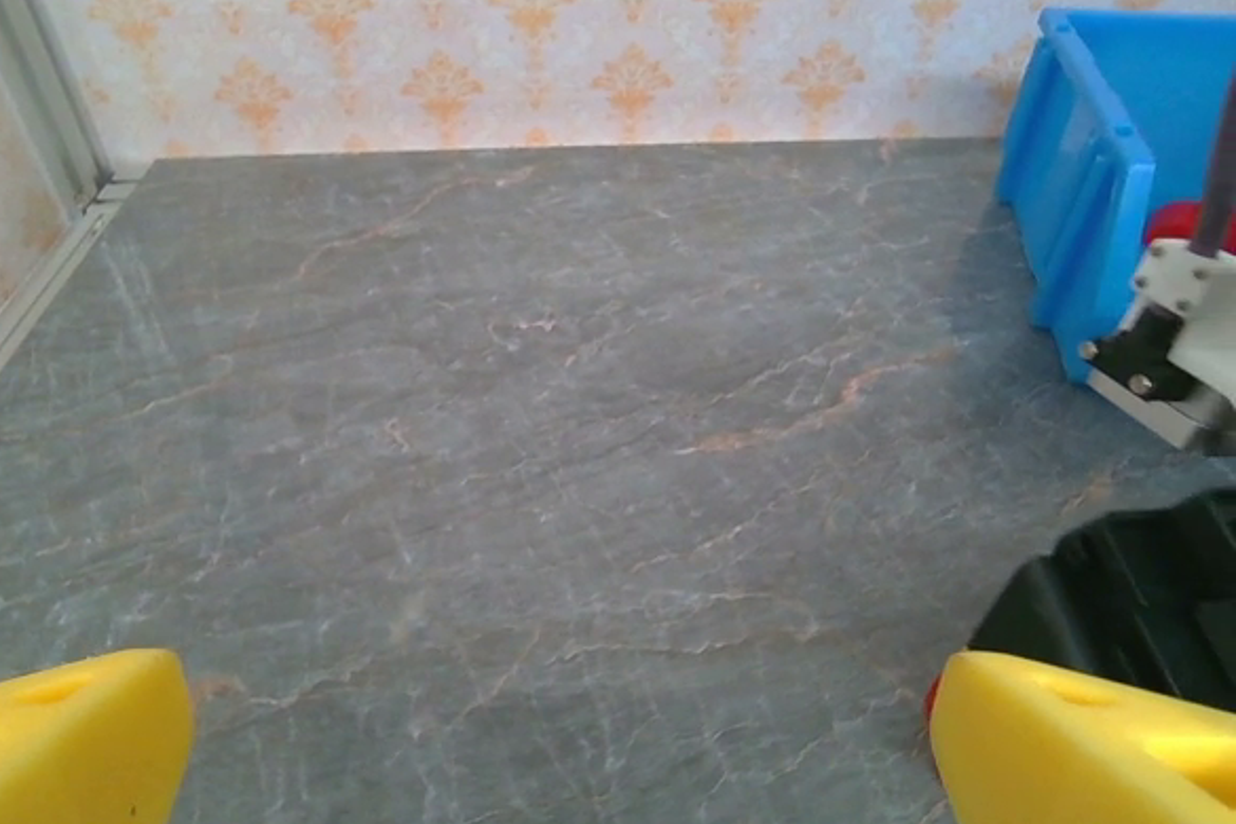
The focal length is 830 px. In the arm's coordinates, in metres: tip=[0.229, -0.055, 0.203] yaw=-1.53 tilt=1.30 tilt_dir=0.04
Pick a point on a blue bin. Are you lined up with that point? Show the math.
Blue bin: pixel (1112, 127)
Going straight down, the gripper lands: below the image
Gap right in the image ≈ 0.251 m
Gap up in the image ≈ 0.316 m
Image right, in the arm's axes = (cos(yaw), sin(yaw)) = (cos(-1.53), sin(-1.53)) = (0.041, -0.999)
Image up, in the arm's axes = (-sin(yaw), cos(yaw)) = (0.999, 0.041)
Move = gap right * image right + gap up * image up = 0.251 * (0.041, -0.999) + 0.316 * (0.999, 0.041) = (0.326, -0.238) m
New position = tip + move = (0.229, -0.055) + (0.326, -0.238) = (0.555, -0.293) m
Length of the move = sqrt(0.326^2 + (-0.238)^2) = 0.404 m
Lined up (within 0.02 m)? 0.404 >= 0.02, so no
